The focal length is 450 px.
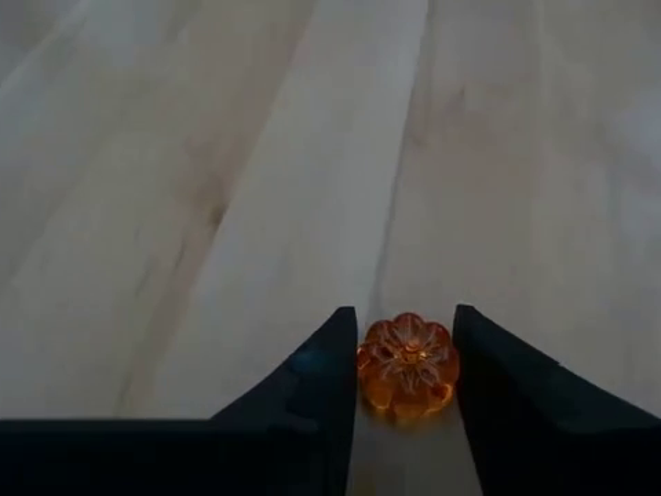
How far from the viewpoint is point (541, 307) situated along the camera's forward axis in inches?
4.37

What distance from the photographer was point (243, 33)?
0.165 meters

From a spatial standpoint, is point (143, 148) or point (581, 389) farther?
point (143, 148)

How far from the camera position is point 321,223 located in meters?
0.123

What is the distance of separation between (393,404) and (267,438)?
0.058 m

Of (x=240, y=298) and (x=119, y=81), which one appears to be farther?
(x=119, y=81)

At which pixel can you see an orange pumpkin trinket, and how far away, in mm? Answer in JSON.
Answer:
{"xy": [408, 365], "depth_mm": 91}

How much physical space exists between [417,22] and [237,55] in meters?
0.070

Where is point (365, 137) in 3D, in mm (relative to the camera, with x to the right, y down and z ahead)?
(11, -35, 140)

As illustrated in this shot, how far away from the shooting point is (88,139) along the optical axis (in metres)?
0.137

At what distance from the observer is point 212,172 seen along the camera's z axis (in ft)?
0.432

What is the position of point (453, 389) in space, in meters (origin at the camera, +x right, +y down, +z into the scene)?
(0.026, 0.030, 0.093)

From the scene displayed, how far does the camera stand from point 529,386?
0.065 m

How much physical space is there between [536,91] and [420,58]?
0.139 feet

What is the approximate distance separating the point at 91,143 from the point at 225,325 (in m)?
0.073

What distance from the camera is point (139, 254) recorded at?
11.8cm

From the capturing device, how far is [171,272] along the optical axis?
115 mm

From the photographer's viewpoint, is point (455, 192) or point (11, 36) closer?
point (455, 192)
